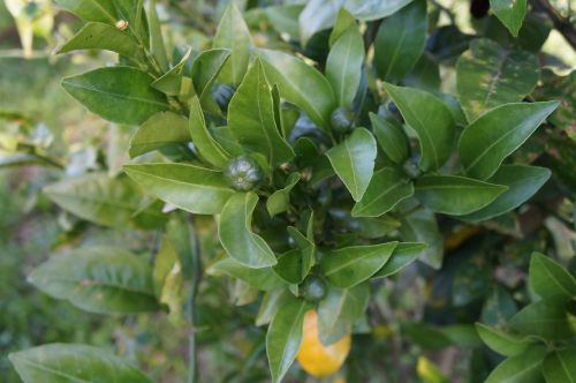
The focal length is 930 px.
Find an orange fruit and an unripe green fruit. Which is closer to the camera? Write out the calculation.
Orange fruit: pixel (320, 352), depth ≈ 57.6 cm
Unripe green fruit: pixel (243, 173), depth ≈ 46.0 cm
Depths: 46.0 < 57.6
Answer: unripe green fruit
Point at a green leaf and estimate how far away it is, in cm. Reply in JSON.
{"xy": [98, 280], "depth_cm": 61.7}
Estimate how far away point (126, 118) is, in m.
0.467
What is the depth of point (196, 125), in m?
0.449
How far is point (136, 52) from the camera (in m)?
0.458
